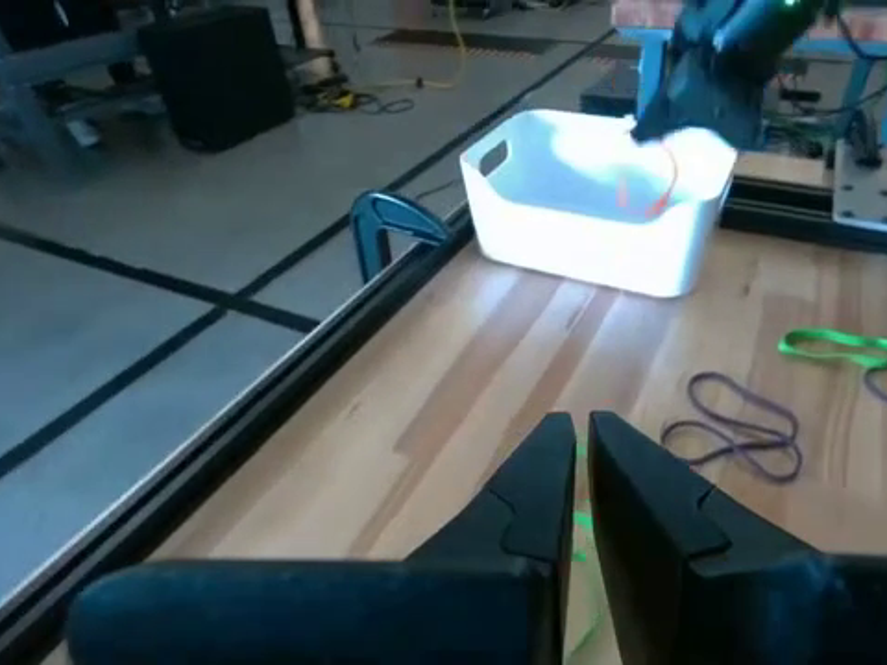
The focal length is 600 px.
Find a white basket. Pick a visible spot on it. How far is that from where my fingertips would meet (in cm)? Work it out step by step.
Where the fingertips would meet: pixel (586, 442), depth ≈ 11.0 cm
White basket: pixel (553, 222), depth ≈ 43.4 cm
Forward = object depth − fingertip depth = 43.4 − 11.0 = 32.4 cm
Right of the fingertips ≈ 0.6 cm
Down from the fingertips ≈ -10.2 cm
Distance = √(forward² + right² + down²) = √(32.4² + 0.6² + (-10.2)²) = 34.0 cm
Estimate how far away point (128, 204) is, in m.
2.576
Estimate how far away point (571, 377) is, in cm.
37.6
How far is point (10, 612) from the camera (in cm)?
24.6
